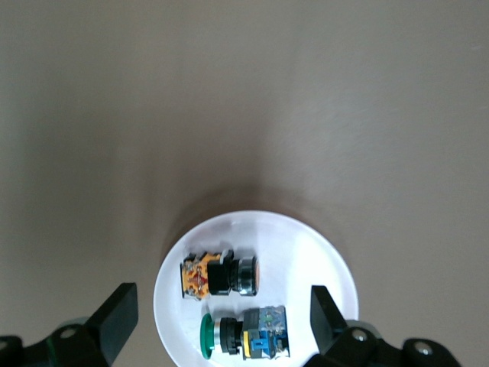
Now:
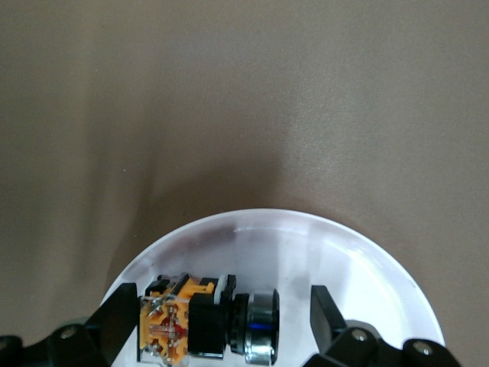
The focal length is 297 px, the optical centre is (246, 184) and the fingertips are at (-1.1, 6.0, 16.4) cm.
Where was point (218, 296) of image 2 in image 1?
[222, 260]
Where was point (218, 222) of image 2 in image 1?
[222, 220]
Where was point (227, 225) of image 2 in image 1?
[227, 221]
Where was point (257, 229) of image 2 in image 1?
[244, 222]
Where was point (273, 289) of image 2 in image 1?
[253, 256]
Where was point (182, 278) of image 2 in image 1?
[203, 254]
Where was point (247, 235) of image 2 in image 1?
[238, 226]
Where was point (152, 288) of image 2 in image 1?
[187, 259]
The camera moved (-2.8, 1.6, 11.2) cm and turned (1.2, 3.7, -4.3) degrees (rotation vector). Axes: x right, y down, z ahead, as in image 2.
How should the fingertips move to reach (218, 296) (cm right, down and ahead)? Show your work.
Match in image 1: (222, 260)
Lens distortion: small
Without the rotation = (222, 260) rotated by (-1.2, -3.7, 4.3) degrees = (196, 265)
Parallax in y = 265 - 296 = -31 px
Pixels from centre = 265 - 184 = 81 px
Depth = (focal length * move down - pixels from centre * move ahead) / parallax = (297 * 1.6 - 81 * 11.2) / (-31) = (475.2 - 907.2) / (-31) = -432 / (-31) = 13.9 cm
Right of the camera = (x - centre x) * depth / focal length = (218 - 246) * 13.9 / 297 = -1.3 cm
Down from the camera = (y - centre y) * depth / focal length = (296 - 184) * 13.9 / 297 = 5.2 cm
Offset = (right, down, depth) - fingertips = (-1.3, 5.2, 13.9) - (-1.1, 6.0, 16.4) = (-0.2, -0.8, -2.5) cm
Between the fingers? maybe
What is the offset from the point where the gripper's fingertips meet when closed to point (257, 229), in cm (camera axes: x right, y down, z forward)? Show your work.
Match in image 1: (244, 222)
Lens distortion: small
Without the rotation = (244, 222) rotated by (-1.2, -3.7, 4.3) degrees = (222, 227)
Parallax in x = 222 - 257 = -35 px
Pixels from centre = 222 - 246 = -24 px
Depth = (focal length * move right - pixels from centre * move ahead) / parallax = (297 * (-2.8) - (-24) * 11.2) / (-35) = (-831.6 - (-268.8)) / (-35) = -562.8 / (-35) = 16.1 cm
Right of the camera = (x - centre x) * depth / focal length = (257 - 246) * 16.1 / 297 = 0.6 cm
Down from the camera = (y - centre y) * depth / focal length = (229 - 184) * 16.1 / 297 = 2.4 cm
Offset = (right, down, depth) - fingertips = (0.6, 2.4, 16.1) - (-1.1, 6.0, 16.4) = (1.7, -3.6, -0.3) cm
Between the fingers? no
